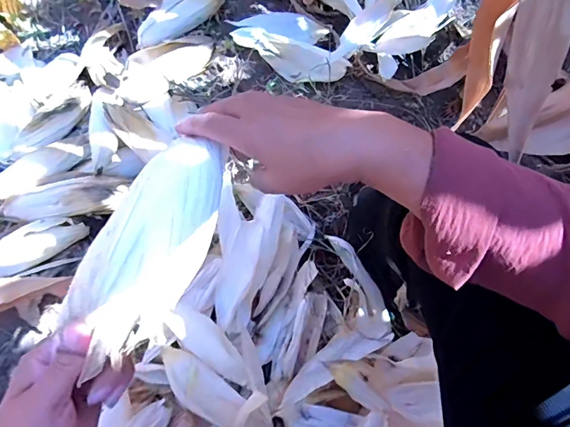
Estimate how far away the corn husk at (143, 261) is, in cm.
30.2
